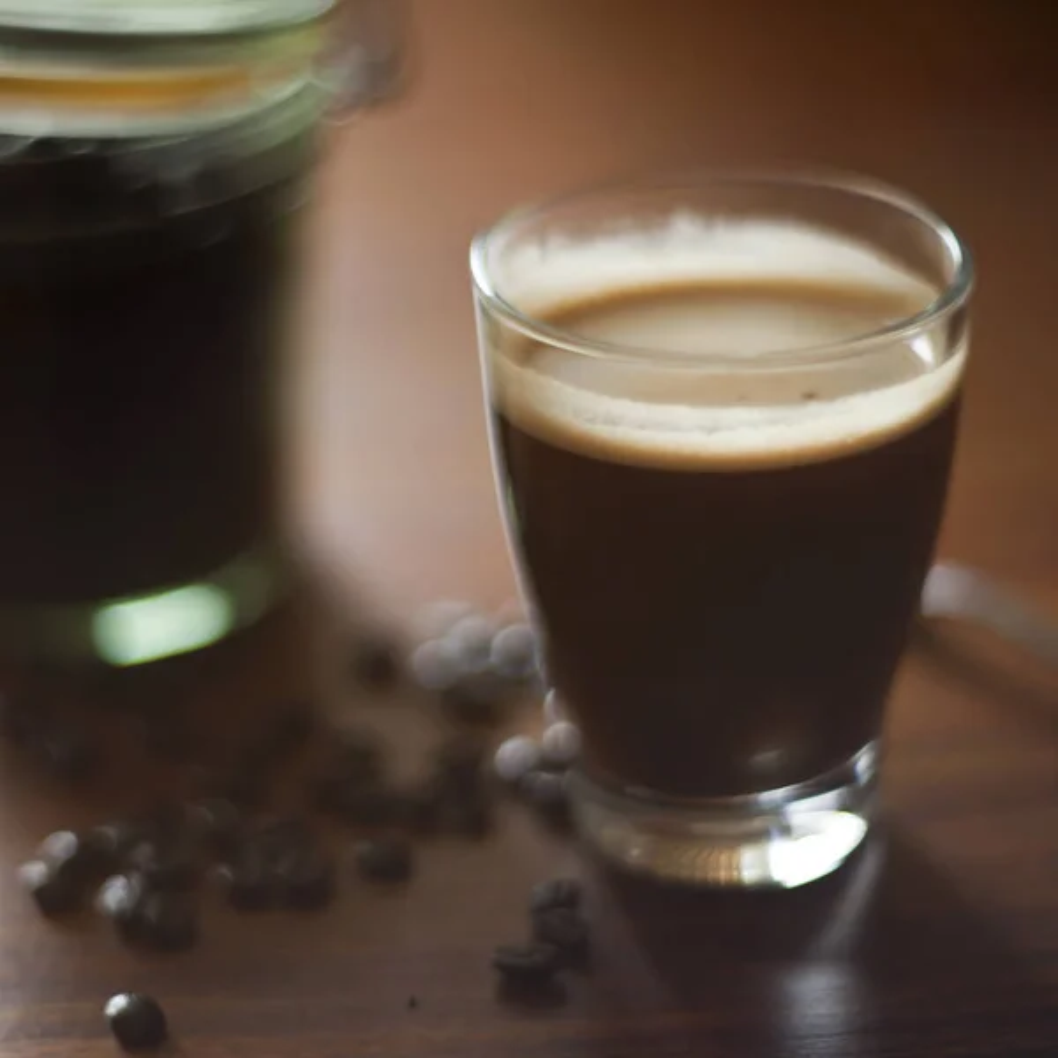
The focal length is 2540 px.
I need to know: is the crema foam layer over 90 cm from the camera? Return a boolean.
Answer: false
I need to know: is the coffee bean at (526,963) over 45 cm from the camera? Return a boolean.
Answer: false
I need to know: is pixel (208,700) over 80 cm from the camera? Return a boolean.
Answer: false
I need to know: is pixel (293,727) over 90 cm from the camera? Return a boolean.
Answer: false
